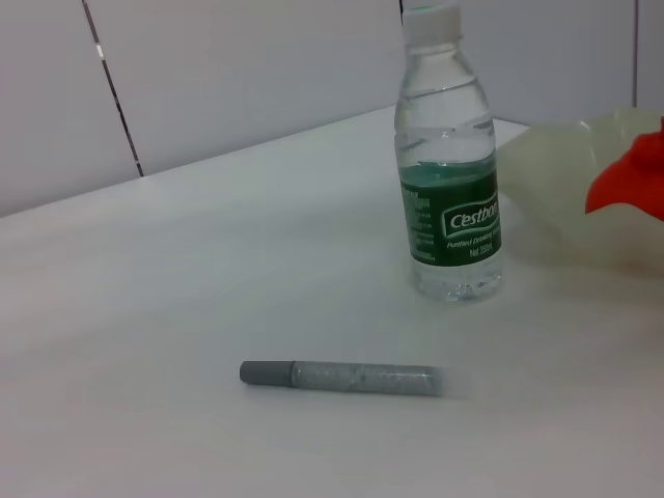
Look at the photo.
Prompt: the grey glitter glue stick, width
(in m)
Response: 0.016 m.

Prompt: Next: overall length of the grey glitter glue stick. (in m)
Response: 0.120 m.

Prompt: So how far away from us is the grey glitter glue stick in this picture? (in m)
Response: 0.357 m.

